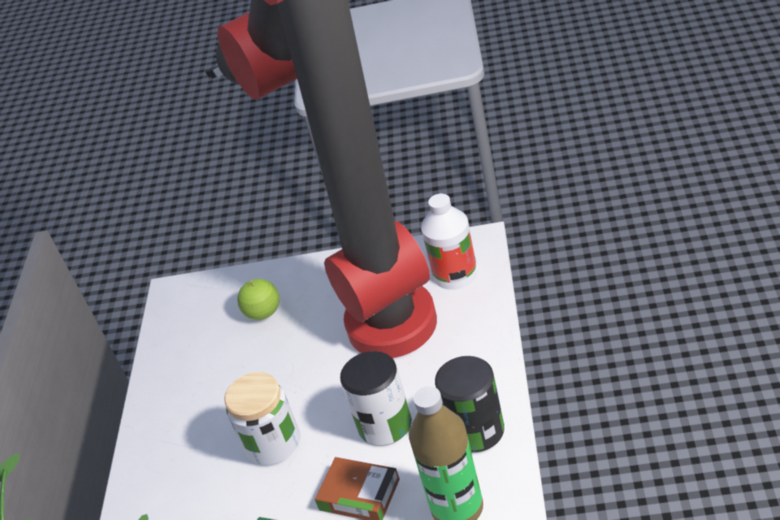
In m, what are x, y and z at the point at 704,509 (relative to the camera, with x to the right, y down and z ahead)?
(0.591, 0.468, 2.076)

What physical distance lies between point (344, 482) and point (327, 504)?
1.38 inches

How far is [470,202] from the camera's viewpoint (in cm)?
287.3

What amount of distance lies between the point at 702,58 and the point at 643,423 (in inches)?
52.00

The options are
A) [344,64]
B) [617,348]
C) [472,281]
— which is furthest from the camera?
[617,348]

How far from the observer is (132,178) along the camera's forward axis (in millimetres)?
3268

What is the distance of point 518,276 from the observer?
2.63 metres

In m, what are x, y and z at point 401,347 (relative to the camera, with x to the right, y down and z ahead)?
(0.016, 0.122, 1.541)

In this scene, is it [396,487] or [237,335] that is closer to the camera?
[396,487]

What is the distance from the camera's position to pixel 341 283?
1507mm

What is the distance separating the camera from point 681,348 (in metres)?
2.37

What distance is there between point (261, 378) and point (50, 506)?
1.373 feet

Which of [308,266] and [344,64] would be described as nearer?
[344,64]

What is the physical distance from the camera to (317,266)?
1.74 m

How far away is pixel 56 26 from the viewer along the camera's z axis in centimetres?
410.3

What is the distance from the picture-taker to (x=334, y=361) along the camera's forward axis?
1.58 metres

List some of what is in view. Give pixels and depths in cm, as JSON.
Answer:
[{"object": "can", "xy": [472, 399], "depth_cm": 133.6}, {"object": "bottle", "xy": [448, 244], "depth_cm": 157.6}]

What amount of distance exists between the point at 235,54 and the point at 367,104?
7.58 inches
